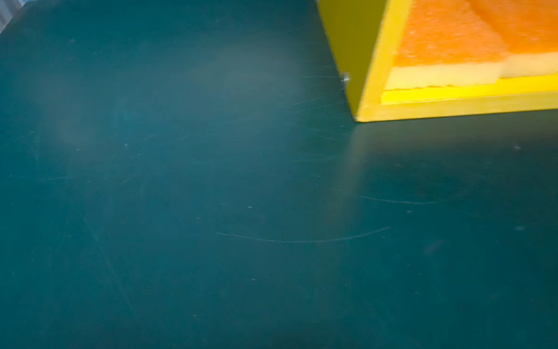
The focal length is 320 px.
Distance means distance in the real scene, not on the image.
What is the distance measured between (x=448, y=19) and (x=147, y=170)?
0.209 m

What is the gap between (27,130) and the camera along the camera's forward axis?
0.695 ft

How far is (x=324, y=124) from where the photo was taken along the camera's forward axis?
21.6cm

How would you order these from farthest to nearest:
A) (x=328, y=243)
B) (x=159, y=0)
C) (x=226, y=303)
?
(x=159, y=0)
(x=328, y=243)
(x=226, y=303)

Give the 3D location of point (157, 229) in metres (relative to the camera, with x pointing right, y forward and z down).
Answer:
(-0.067, 0.162, 0.029)

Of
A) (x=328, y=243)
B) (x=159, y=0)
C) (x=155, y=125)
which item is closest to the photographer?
(x=328, y=243)

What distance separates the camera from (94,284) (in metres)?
0.141

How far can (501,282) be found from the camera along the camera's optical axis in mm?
154

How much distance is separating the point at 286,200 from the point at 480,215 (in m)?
0.095

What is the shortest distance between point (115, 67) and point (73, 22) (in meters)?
0.115

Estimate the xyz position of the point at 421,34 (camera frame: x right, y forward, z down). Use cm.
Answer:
(8.3, 21.6, -7.7)

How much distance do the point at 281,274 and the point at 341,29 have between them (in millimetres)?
174

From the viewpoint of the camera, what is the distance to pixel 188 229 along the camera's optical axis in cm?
16.3

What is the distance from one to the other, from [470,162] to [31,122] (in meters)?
0.297

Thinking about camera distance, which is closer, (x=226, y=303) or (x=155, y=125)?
(x=226, y=303)

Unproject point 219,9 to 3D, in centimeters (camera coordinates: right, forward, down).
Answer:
(-6.2, 32.4, -15.4)

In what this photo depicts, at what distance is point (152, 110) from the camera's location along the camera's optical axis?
0.740 feet

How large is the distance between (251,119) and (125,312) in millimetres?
138

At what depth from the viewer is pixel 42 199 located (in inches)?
6.80

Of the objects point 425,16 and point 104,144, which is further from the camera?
point 425,16

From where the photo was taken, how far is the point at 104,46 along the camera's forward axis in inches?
11.21

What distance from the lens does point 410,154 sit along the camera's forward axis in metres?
0.201
